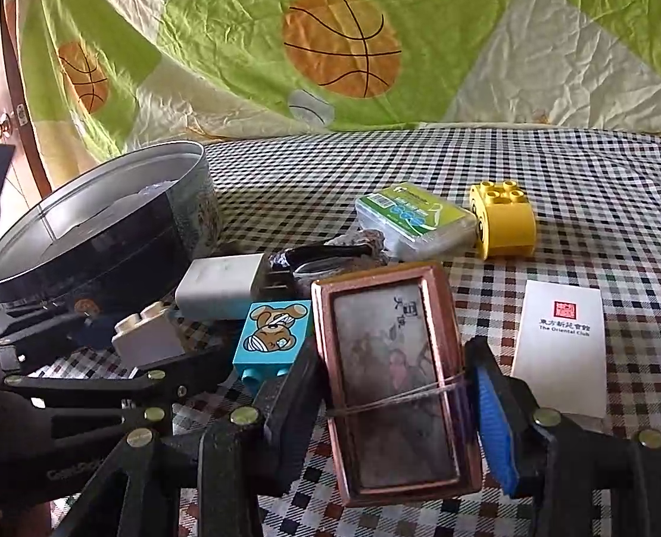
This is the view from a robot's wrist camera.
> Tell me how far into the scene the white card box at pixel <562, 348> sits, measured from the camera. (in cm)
12.4 cm
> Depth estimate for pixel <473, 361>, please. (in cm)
9.8 cm
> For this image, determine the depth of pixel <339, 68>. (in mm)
430 mm
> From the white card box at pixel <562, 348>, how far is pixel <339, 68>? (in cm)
43.5 cm
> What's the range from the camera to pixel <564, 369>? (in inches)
4.6 in
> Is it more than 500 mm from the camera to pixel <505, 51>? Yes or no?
no
